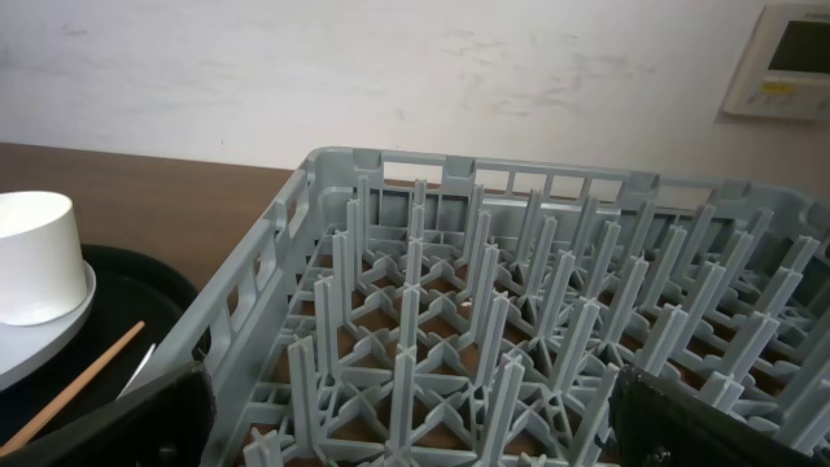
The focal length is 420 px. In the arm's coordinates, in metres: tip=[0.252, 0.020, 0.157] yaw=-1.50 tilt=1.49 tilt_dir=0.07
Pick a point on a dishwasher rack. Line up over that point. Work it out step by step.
Dishwasher rack: at (519, 326)
Going straight down, the gripper lands: below the picture
Gap right in the picture ≈ 0.096 m
Gap up in the picture ≈ 0.200 m
Picture right, in the arm's axes = (cos(yaw), sin(yaw)) = (cos(-1.50), sin(-1.50)) = (0.071, -0.997)
Picture up, in the arm's axes = (-sin(yaw), cos(yaw)) = (0.997, 0.071)
Move = gap right × picture right + gap up × picture up = 0.096 × (0.071, -0.997) + 0.200 × (0.997, 0.071) = (0.206, -0.082) m
Target = tip + move = (0.252, 0.020) + (0.206, -0.082) = (0.458, -0.062) m
Length of the move = √(0.206² + (-0.082)²) = 0.222 m
Lined up before moving (within 0.02 m)? 0.222 ≥ 0.02, so no
